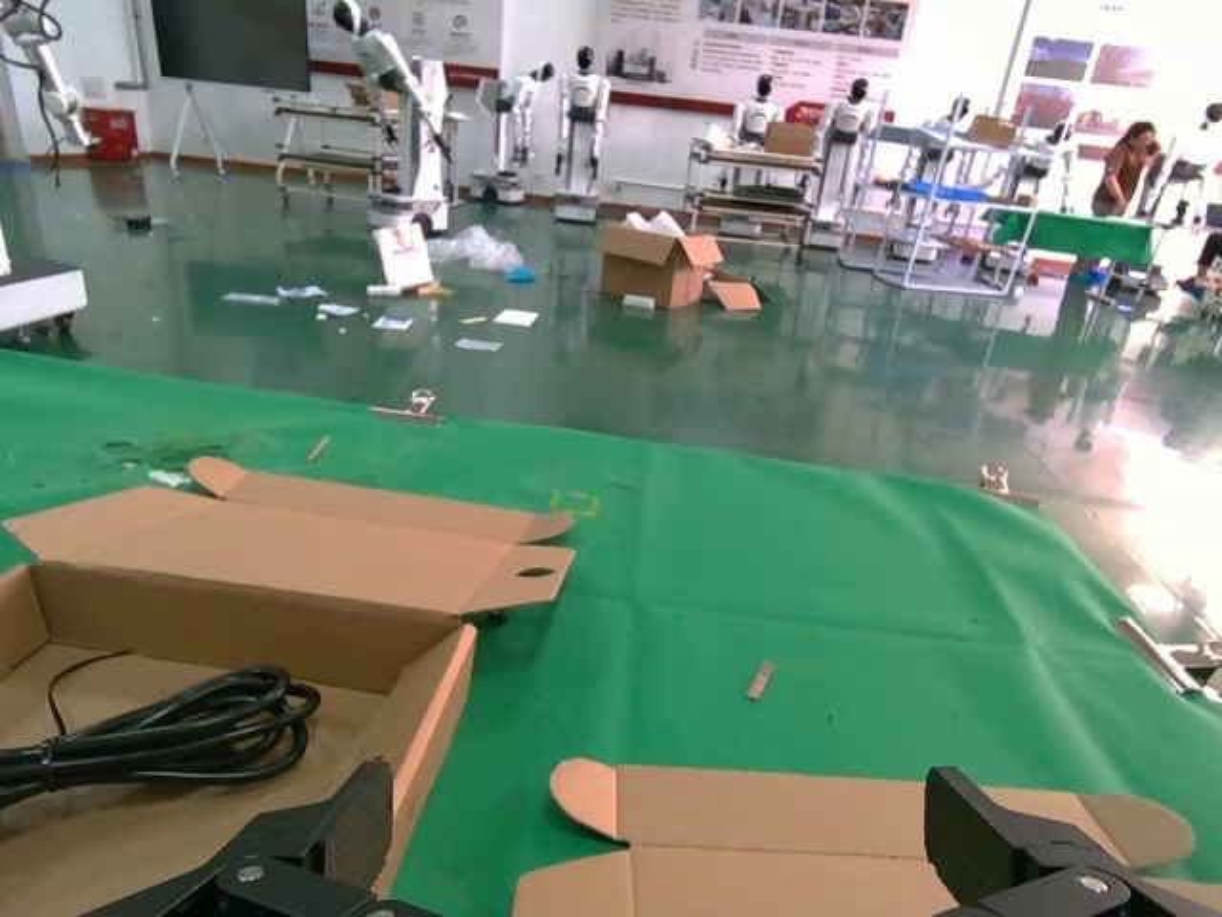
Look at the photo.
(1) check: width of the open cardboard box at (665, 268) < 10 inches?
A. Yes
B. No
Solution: B
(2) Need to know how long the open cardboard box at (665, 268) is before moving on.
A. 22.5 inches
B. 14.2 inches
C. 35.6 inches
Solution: A
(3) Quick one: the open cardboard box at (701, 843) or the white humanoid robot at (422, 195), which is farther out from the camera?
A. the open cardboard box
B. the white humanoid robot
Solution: B
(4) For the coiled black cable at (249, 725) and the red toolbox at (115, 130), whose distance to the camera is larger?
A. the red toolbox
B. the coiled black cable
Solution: A
